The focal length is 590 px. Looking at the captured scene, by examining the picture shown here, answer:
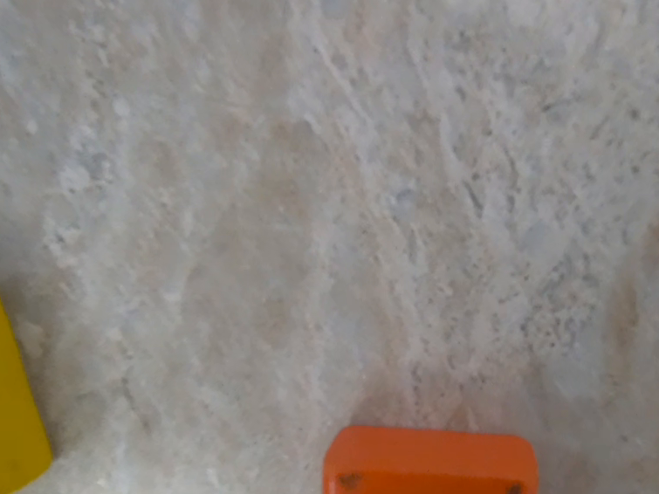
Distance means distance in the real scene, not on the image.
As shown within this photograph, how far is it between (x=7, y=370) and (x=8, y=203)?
0.079 ft

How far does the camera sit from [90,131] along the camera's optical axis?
10.2 centimetres

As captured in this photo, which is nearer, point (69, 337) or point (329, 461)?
point (329, 461)

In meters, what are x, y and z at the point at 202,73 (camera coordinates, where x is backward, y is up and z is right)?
(-0.097, 0.023, -0.017)

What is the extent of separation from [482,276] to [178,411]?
0.05 meters

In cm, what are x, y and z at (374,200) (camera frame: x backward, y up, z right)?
(-9.1, 0.6, 0.7)

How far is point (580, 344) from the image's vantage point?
84 mm

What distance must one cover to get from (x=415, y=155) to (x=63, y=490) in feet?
0.26

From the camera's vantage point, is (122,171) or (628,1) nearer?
(628,1)

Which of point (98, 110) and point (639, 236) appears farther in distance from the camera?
point (98, 110)

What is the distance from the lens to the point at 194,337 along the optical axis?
99 mm

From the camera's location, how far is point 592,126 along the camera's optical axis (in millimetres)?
82

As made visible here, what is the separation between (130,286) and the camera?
0.10 m

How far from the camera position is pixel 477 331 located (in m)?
0.09

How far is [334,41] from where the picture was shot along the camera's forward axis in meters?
0.09

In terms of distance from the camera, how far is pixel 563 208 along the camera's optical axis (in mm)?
84

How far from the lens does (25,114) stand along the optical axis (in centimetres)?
10.4

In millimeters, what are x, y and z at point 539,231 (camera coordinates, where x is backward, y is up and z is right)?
(-85, 2, 32)

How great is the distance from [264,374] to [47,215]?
4.0 centimetres
